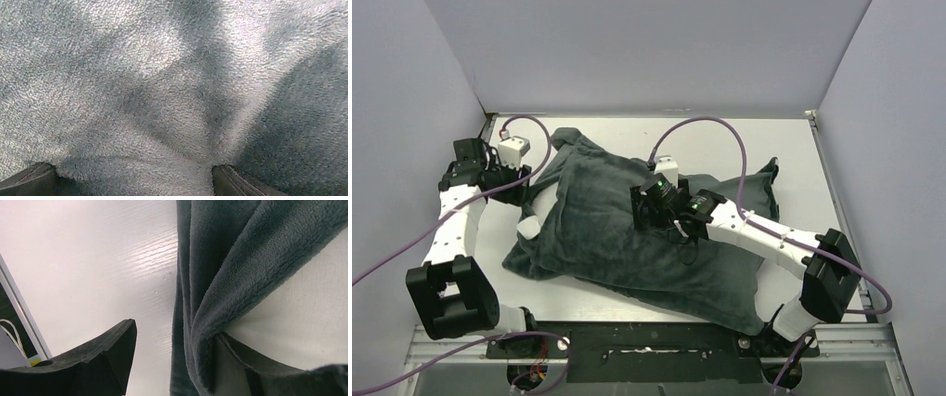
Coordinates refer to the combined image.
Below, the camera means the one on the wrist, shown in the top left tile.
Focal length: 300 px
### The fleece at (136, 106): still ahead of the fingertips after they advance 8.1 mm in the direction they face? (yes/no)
Yes

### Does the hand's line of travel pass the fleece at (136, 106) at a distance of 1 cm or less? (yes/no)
No

